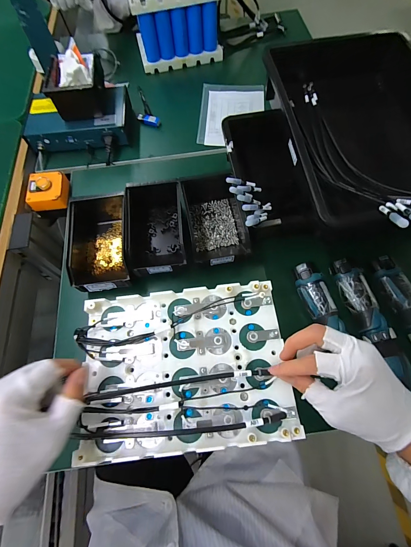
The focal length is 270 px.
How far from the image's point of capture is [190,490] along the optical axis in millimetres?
431

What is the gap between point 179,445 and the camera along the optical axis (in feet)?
0.907

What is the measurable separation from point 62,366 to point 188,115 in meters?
0.677

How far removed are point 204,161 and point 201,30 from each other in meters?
0.404

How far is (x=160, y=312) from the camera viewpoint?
0.339 m

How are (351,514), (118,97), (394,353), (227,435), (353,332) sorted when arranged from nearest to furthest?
1. (227,435)
2. (394,353)
3. (353,332)
4. (118,97)
5. (351,514)

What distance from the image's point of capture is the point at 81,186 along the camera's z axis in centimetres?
61.1

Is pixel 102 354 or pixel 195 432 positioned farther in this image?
pixel 102 354

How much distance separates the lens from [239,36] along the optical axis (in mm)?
853

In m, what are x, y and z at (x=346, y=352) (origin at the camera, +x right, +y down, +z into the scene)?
(0.134, 0.075, 0.255)

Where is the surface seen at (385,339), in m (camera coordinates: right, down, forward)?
(0.277, 0.102, 0.412)

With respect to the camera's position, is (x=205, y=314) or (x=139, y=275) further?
(x=139, y=275)

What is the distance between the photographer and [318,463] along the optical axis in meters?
1.051

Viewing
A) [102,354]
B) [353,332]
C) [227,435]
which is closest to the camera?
[227,435]

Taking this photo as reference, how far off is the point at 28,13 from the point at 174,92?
0.344 metres

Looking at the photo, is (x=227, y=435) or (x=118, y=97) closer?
(x=227, y=435)

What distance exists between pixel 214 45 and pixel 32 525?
135.2cm

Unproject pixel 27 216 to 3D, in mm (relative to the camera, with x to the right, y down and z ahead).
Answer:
(-361, -116, 541)

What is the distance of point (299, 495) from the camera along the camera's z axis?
16.89 inches

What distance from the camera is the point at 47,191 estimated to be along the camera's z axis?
56.5cm

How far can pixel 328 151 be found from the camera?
51.1 cm

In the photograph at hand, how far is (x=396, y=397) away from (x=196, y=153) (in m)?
0.601

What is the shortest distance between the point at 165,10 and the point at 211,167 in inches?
16.27
